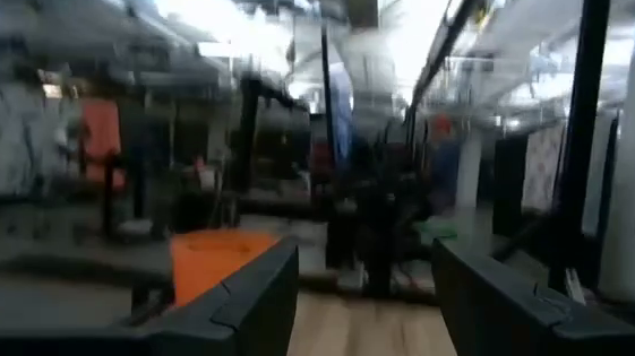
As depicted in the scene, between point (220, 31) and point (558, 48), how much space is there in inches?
156.24

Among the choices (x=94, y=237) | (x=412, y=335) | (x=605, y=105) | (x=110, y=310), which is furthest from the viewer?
(x=94, y=237)

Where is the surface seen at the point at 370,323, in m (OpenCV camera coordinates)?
(0.095, 0.259, 0.639)

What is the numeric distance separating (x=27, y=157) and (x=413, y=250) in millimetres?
5042

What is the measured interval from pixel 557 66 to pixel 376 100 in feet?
7.193

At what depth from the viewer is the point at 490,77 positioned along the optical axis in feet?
14.255

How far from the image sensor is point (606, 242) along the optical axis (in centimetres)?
370.1

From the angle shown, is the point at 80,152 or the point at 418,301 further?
the point at 80,152

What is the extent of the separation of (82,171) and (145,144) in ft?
2.636

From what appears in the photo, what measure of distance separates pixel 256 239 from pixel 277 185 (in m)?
0.697

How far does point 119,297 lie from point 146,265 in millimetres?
859

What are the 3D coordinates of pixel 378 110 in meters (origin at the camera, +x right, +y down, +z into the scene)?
(0.725, -0.798, 4.316)

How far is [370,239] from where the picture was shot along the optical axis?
0.745m

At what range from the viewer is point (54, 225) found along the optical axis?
429.9 centimetres

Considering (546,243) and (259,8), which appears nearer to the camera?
(546,243)

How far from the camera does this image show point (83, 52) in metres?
4.514

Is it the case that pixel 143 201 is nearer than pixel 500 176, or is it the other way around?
pixel 143 201

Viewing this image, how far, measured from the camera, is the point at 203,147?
4.620 metres

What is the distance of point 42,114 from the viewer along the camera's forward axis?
4.478m

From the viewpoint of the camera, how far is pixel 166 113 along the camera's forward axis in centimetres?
459.6

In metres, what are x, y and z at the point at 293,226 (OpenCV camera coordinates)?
(-0.074, 0.156, 1.175)

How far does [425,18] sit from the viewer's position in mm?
4073

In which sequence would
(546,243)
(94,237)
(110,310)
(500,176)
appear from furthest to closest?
(500,176) > (94,237) > (110,310) > (546,243)
